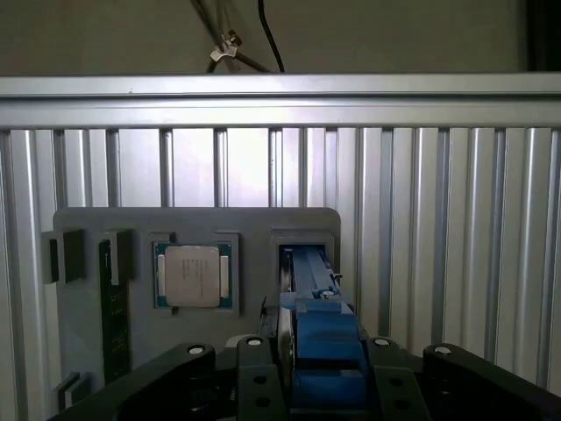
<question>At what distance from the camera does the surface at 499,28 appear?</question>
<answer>100.9 centimetres.</answer>
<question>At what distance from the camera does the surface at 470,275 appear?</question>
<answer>25.2 centimetres.</answer>
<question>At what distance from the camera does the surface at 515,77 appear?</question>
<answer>24.2 centimetres.</answer>
